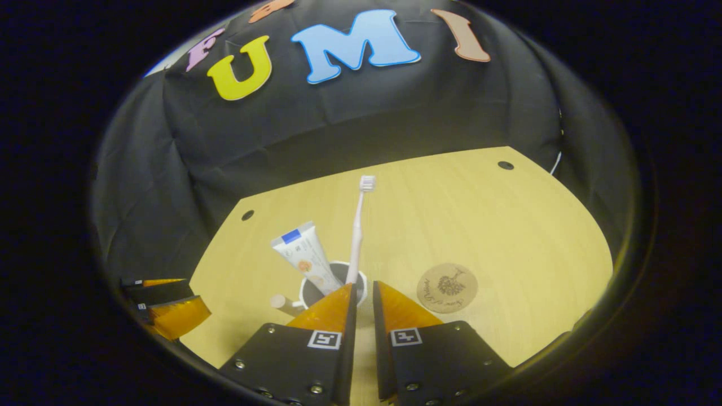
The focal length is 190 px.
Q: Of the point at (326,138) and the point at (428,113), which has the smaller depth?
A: the point at (428,113)
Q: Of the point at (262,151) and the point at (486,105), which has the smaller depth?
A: the point at (486,105)
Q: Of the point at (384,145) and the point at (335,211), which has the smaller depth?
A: the point at (335,211)
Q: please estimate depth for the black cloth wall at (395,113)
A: 17.8 inches
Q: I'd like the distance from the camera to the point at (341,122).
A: 19.2 inches
